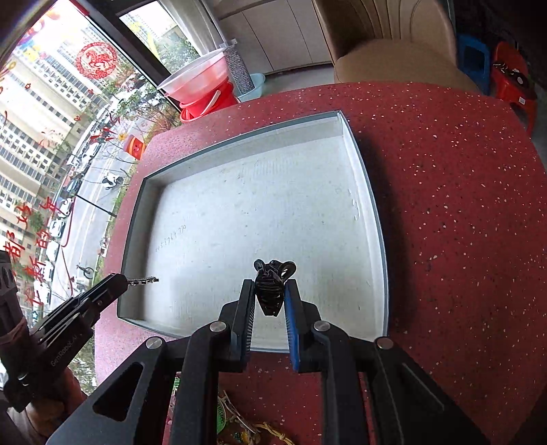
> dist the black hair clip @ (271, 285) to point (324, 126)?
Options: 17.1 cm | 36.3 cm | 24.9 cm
17.1 cm
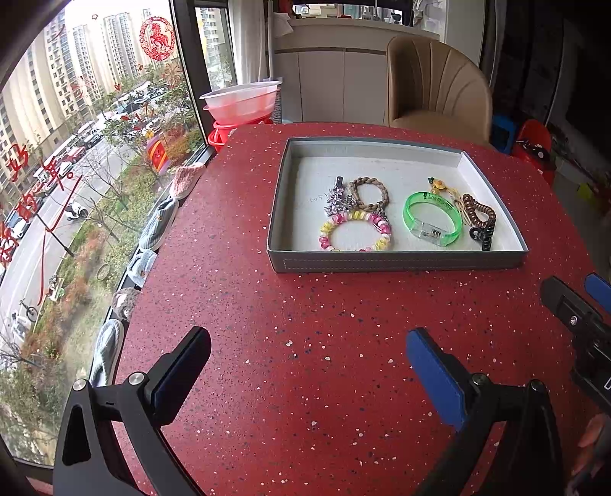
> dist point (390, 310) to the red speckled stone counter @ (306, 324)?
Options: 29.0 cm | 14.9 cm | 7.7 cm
7.7 cm
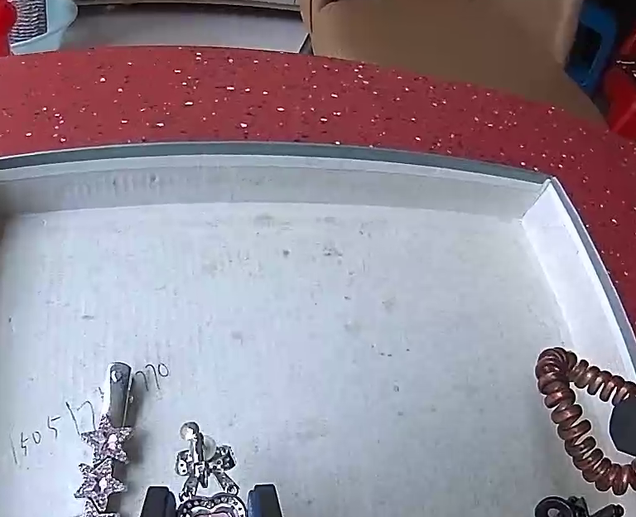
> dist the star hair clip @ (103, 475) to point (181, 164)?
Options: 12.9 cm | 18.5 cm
12.9 cm
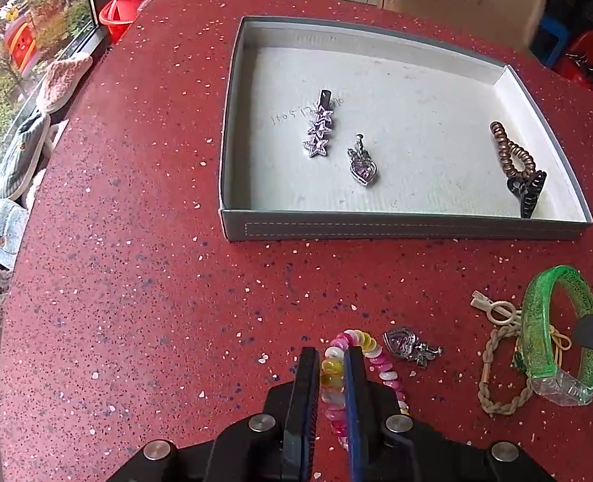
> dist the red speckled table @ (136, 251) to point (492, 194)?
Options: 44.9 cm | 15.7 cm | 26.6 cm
26.6 cm
